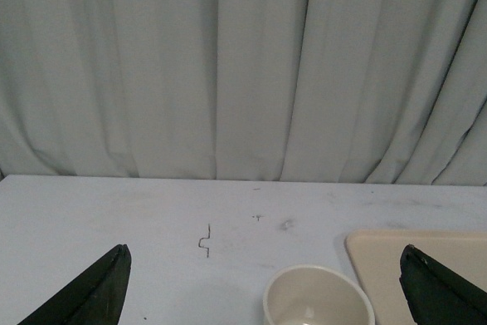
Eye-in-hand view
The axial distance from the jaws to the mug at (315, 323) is 158 millimeters.
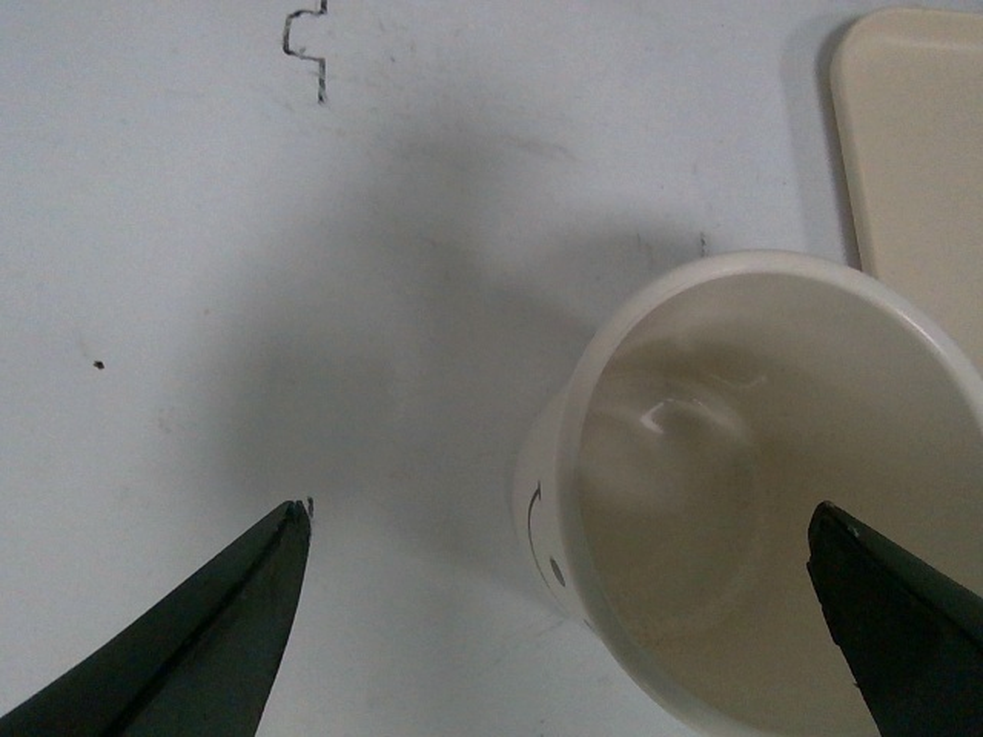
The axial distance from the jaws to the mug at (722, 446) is 84 millimeters.
